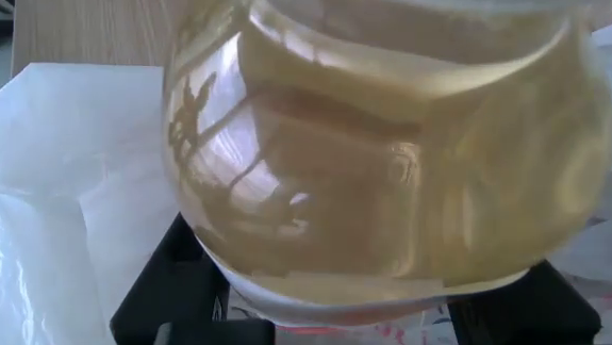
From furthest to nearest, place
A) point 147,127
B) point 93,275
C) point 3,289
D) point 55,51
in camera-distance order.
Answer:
point 55,51
point 147,127
point 93,275
point 3,289

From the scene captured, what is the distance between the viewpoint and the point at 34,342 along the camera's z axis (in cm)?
9.3

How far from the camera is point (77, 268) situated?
11.2cm

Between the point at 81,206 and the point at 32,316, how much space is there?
45mm

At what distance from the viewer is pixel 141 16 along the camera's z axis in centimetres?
32.4

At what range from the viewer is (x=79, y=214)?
0.125m

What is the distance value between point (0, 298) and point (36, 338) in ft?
0.050

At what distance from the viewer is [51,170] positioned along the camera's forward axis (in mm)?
123

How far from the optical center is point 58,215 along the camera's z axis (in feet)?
0.379

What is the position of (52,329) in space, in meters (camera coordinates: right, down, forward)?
(-0.072, 0.045, 0.095)

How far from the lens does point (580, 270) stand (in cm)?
18.4

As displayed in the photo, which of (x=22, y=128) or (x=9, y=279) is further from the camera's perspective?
(x=22, y=128)

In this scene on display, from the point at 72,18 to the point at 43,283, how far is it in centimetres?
31.8

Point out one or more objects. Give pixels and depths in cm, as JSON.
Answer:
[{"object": "bag", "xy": [51, 215], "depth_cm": 11.3}]

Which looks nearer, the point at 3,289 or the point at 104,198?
the point at 3,289

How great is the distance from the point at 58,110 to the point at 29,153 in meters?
0.021

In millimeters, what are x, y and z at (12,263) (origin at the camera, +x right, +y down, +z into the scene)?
(-85, 26, 96)

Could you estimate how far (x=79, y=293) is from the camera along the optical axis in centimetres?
10.8
